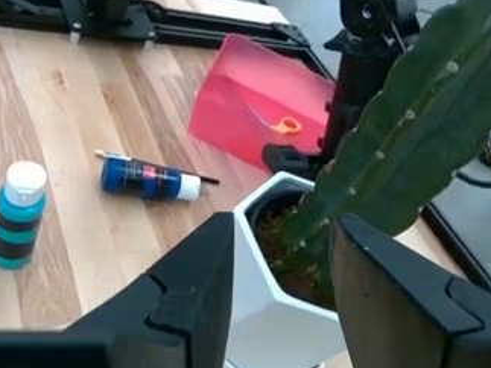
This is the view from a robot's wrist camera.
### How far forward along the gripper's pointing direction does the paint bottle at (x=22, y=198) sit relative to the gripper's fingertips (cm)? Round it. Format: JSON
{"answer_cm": 23}

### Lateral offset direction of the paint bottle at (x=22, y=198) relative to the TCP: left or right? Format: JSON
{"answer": "left"}

